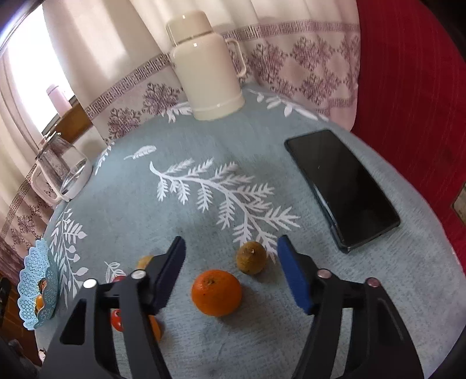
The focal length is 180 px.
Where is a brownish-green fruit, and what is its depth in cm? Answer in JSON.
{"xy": [251, 259], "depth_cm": 13.3}
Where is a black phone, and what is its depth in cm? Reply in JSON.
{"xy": [341, 189], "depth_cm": 15.9}
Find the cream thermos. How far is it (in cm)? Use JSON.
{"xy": [207, 67], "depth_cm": 28.1}
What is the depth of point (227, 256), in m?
0.160
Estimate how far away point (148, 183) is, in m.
0.272
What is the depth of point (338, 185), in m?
0.163
